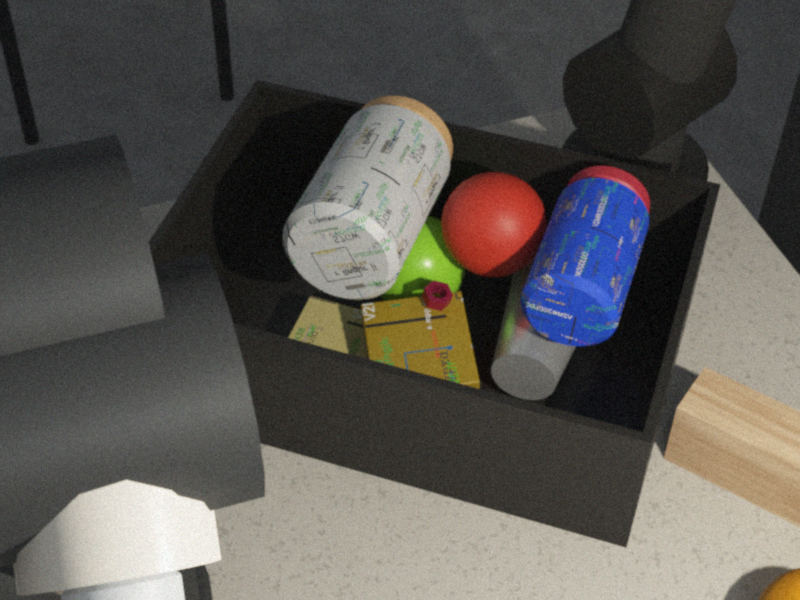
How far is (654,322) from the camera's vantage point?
1101 mm

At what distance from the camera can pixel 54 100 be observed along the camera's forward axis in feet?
8.739

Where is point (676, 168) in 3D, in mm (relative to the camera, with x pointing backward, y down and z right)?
(-1177, -113, 237)

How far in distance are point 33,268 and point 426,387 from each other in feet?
1.385

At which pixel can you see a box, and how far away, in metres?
(421, 338), 1.014 metres

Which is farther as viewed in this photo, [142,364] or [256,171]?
[256,171]

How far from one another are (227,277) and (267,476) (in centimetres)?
20.3

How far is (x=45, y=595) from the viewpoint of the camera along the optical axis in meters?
0.786

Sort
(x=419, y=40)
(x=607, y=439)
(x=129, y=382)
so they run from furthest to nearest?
(x=419, y=40) > (x=607, y=439) > (x=129, y=382)

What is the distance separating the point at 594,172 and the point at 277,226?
0.290 meters

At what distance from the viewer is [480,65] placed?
275.8 cm

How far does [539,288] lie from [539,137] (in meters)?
0.337

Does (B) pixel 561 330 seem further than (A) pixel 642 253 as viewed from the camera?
No

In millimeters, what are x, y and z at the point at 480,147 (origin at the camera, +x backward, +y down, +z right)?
(-1084, -120, 64)

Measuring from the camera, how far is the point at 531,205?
101.6cm

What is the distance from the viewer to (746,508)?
983 millimetres

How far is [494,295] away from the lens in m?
1.119

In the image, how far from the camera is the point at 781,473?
3.112 feet
